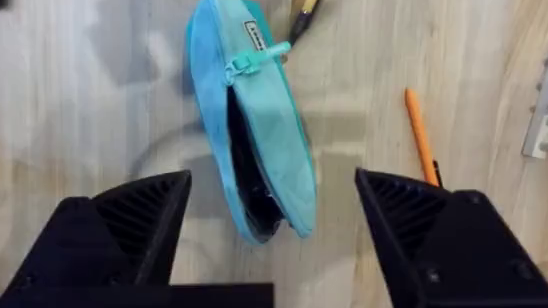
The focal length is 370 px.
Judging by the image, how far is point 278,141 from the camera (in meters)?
0.308

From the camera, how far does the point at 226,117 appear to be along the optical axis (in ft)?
0.932

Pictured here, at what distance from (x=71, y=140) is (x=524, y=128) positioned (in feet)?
1.564

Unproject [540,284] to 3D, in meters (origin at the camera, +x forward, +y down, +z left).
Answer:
(0.120, 0.042, -0.086)

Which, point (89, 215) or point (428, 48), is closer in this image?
point (89, 215)

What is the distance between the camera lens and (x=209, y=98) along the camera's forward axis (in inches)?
11.61

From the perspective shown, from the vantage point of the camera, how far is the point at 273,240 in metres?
0.399

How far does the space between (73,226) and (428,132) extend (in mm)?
348

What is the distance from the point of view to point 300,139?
0.318 m

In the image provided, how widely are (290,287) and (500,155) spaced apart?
0.270 m

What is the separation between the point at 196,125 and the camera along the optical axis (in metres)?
0.376

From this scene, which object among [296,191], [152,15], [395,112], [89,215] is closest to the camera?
[89,215]

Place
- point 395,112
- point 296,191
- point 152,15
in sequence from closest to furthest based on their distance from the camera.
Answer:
point 296,191
point 152,15
point 395,112

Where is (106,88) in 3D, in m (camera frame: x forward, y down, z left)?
(0.364, -0.066, 0.169)

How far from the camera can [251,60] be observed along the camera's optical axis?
0.941 ft

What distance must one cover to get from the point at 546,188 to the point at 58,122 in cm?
52.6

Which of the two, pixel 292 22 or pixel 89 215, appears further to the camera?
pixel 292 22

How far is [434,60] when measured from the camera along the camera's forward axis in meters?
0.379

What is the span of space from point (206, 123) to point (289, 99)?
0.245ft

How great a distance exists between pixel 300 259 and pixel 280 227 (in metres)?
0.043

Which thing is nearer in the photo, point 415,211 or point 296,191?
point 415,211

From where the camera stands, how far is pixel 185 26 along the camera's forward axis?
1.179 feet

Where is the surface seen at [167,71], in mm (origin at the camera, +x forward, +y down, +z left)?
(365, -83, 107)
